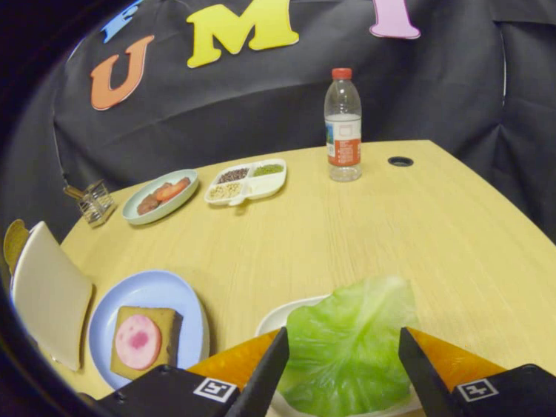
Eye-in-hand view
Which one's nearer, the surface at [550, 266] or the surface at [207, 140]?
The surface at [550, 266].
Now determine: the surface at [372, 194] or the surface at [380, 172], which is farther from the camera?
The surface at [380, 172].
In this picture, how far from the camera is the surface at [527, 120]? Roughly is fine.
0.38 meters.
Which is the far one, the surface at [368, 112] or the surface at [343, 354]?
The surface at [368, 112].
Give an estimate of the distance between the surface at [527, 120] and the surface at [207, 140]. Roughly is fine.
1.06 meters.
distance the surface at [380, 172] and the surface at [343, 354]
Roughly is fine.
0.41 meters.
